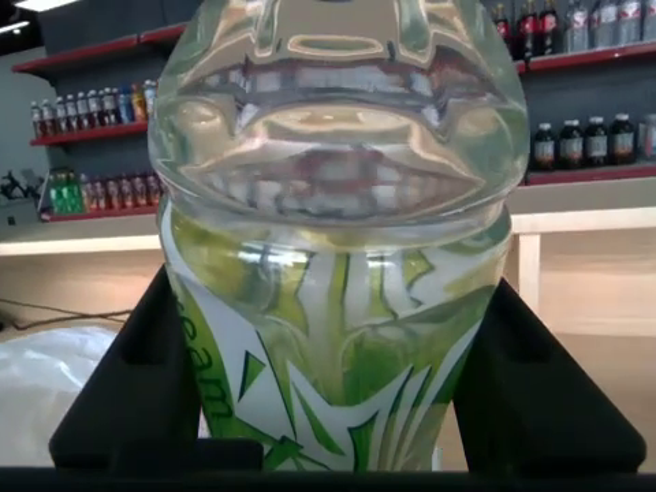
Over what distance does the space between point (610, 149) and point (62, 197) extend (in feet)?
7.46

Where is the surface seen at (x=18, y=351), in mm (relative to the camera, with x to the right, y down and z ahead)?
(-263, 90, 352)

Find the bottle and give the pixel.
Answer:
(330,274)

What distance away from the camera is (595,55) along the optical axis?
63.67 inches

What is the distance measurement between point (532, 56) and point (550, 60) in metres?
0.06

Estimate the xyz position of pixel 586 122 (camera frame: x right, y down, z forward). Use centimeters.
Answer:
(107.4, -51.7, 194.6)

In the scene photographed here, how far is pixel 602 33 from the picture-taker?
5.299ft

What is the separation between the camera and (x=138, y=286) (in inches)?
28.25

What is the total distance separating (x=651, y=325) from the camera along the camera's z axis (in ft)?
1.76

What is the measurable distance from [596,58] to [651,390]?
1531mm

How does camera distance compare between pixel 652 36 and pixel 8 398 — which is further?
pixel 652 36

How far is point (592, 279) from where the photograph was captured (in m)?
0.53

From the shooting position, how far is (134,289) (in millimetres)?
723

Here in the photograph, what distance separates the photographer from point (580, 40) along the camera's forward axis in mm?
1630

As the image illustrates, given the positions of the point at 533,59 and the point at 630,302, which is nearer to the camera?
the point at 630,302

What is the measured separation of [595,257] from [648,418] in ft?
0.57

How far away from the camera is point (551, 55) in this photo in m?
1.65

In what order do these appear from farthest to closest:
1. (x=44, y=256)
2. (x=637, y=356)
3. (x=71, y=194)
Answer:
(x=71, y=194)
(x=44, y=256)
(x=637, y=356)
